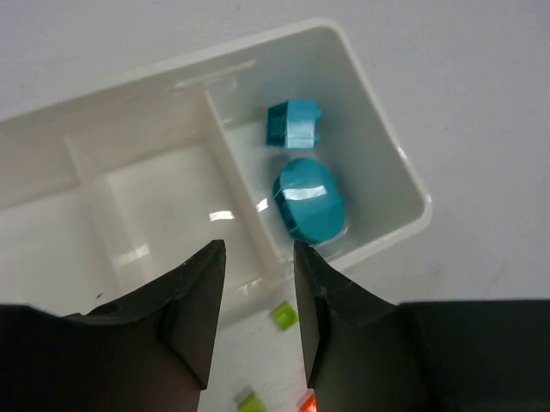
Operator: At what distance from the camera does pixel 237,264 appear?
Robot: 257 mm
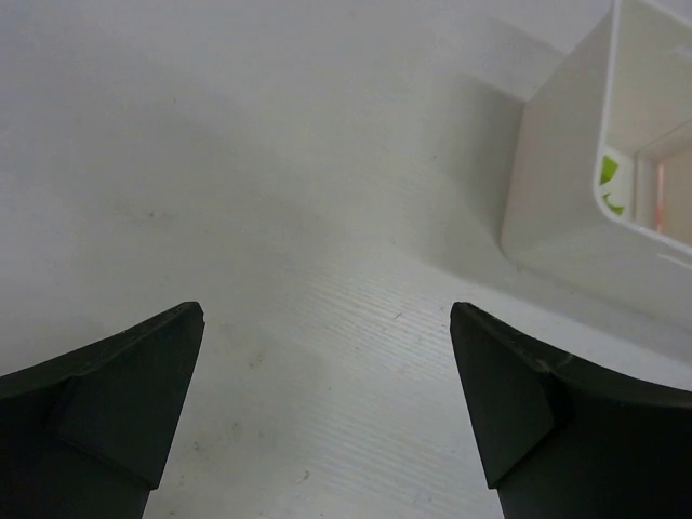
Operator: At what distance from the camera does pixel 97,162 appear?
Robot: 224 mm
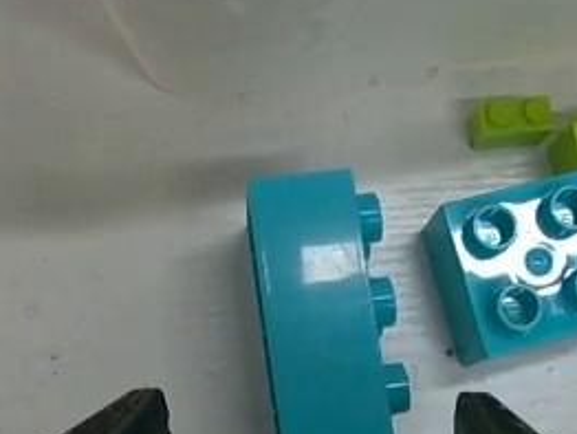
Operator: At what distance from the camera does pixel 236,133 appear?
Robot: 189 mm
